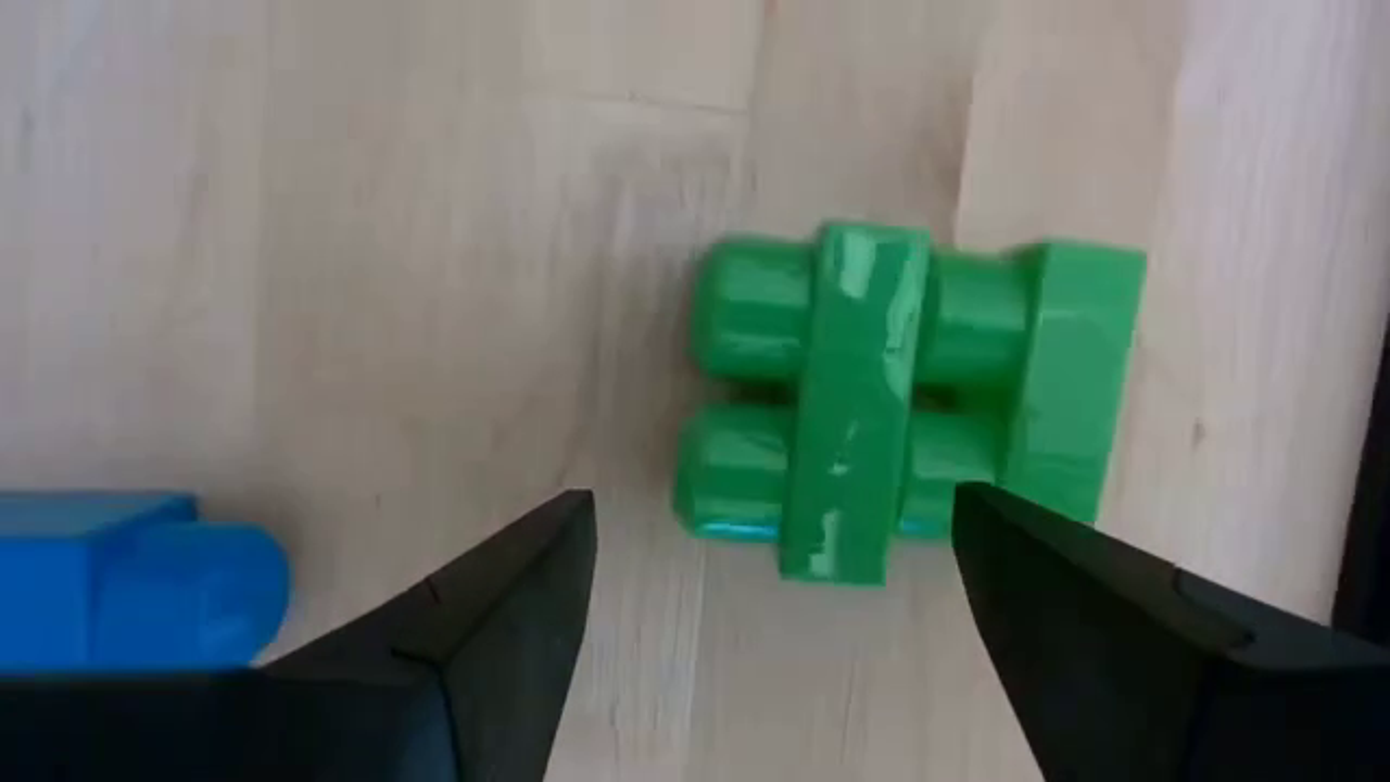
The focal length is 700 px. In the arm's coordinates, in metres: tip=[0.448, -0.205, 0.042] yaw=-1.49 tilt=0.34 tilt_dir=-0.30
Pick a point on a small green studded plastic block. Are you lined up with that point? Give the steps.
Small green studded plastic block: pixel (939, 355)
Where the gripper would land: (748, 493)
Error right in the picture ~ 0.035 m
Error up in the picture ~ 0.025 m
Picture right, in the arm's axes = (cos(yaw), sin(yaw)) = (cos(-1.49), sin(-1.49)) = (0.081, -0.997)
Picture up, in the arm's axes = (-sin(yaw), cos(yaw)) = (0.997, 0.081)
Move = error right * picture right + error up * picture up = 0.035 * (0.081, -0.997) + 0.025 * (0.997, 0.081) = (0.028, -0.033) m
Target = tip + move = (0.448, -0.205) + (0.028, -0.033) = (0.476, -0.238) m
Length of the move = sqrt(0.028**2 + (-0.033)**2) = 0.043 m
Lined up (within 0.02 m)? 0.043 >= 0.02, so no
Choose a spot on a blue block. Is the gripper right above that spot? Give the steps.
Blue block: pixel (142, 589)
Where the gripper would land: (748, 493)
Error right in the picture ~ -0.100 m
Error up in the picture ~ -0.014 m
Picture right, in the arm's axes = (cos(yaw), sin(yaw)) = (cos(-1.49), sin(-1.49)) = (0.081, -0.997)
Picture up, in the arm's axes = (-sin(yaw), cos(yaw)) = (0.997, 0.081)
Move = error right * picture right + error up * picture up = -0.100 * (0.081, -0.997) + (-0.014) * (0.997, 0.081) = (-0.022, 0.099) m
Target = tip + move = (0.448, -0.205) + (-0.022, 0.099) = (0.426, -0.106) m
Length of the move = sqrt((-0.022)**2 + 0.099**2) = 0.101 m
Lined up (within 0.02 m)? 0.101 >= 0.02, so no
